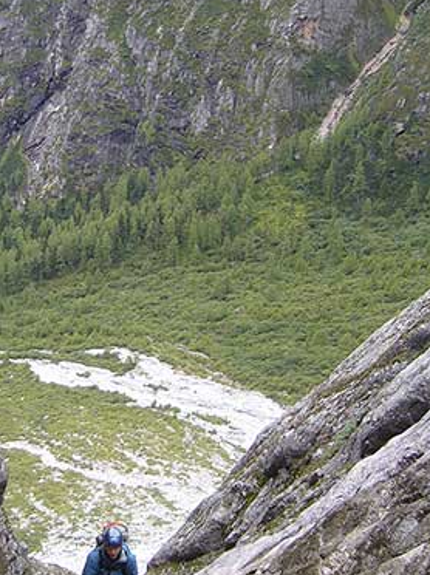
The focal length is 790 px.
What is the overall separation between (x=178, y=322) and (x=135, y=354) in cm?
1241

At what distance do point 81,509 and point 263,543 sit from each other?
20907 millimetres

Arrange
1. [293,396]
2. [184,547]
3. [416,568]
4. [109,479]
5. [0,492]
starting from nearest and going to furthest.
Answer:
[416,568] → [184,547] → [0,492] → [109,479] → [293,396]

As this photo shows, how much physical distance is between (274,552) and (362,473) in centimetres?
129

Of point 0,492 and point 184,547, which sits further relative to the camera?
point 0,492

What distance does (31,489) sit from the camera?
32895 mm

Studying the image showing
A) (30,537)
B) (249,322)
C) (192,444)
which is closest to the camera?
(30,537)

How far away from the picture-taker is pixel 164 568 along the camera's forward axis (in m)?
16.1

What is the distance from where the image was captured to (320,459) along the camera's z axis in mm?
12530

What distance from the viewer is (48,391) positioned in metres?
52.9

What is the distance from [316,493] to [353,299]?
215 feet

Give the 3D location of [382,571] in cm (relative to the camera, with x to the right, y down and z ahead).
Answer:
(127, 216, 621)

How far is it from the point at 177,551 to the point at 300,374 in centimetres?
4256

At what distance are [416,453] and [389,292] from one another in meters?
69.5

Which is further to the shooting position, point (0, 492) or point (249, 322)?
point (249, 322)

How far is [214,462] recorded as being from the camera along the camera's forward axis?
1467 inches

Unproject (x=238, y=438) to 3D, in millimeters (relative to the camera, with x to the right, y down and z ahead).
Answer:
(1248, 8074, 42823)

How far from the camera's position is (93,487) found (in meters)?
32.5

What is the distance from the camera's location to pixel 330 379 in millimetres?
16663

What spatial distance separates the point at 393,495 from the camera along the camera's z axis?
711 cm

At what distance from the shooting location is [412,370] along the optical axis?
36.3 feet

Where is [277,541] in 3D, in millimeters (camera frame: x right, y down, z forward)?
(729, 2999, 9504)

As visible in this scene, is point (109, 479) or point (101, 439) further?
point (101, 439)
